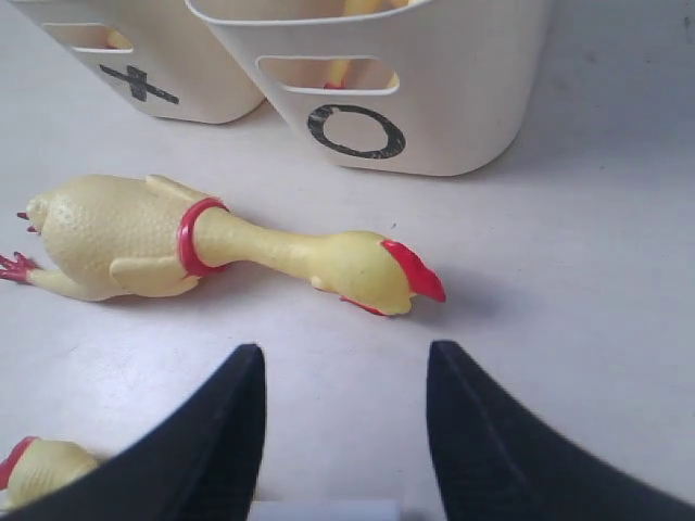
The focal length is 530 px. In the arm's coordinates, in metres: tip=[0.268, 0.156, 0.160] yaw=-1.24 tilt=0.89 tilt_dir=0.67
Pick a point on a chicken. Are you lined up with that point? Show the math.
Chicken: pixel (122, 236)
Going straight down, the gripper lands at: (471, 451)
Offset right in the image ≈ -0.197 m
Offset up in the image ≈ 0.128 m
Image right, in the arm's axes = (cos(yaw), sin(yaw)) = (cos(-1.24), sin(-1.24)) = (0.325, -0.946)
Image up, in the arm's axes = (-sin(yaw), cos(yaw)) = (0.946, 0.325)
Move = offset right * image right + offset up * image up = -0.197 * (0.325, -0.946) + 0.128 * (0.946, 0.325) = (0.057, 0.228) m
New position = tip + move = (0.268, 0.156) + (0.057, 0.228) = (0.325, 0.384) m
Length of the move = sqrt(0.057^2 + 0.228^2) = 0.235 m
Lined up (within 0.02 m)? 0.235 >= 0.02, so no
